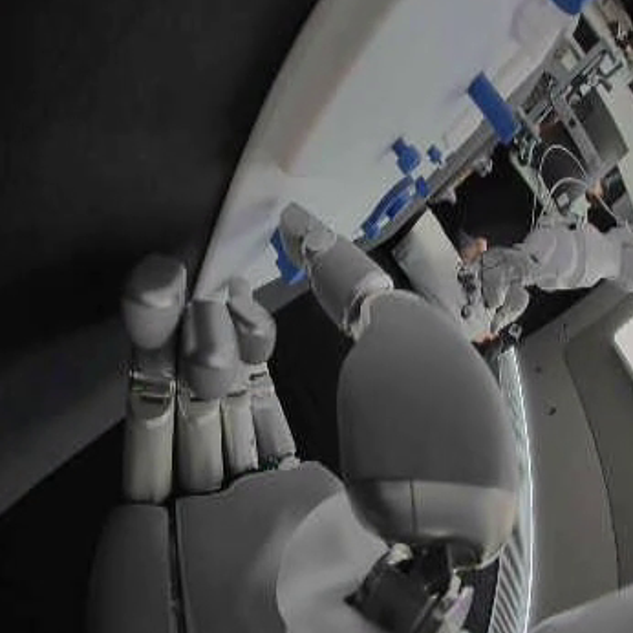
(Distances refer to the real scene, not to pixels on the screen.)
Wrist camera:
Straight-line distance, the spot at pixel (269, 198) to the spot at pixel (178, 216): 0.042 m.
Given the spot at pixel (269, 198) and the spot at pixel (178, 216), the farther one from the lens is the spot at pixel (269, 198).
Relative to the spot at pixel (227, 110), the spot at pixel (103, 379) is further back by 0.055 m.
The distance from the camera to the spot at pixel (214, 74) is 0.052 m.
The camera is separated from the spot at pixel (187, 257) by 0.105 m.
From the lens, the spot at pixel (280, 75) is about 0.063 m away.
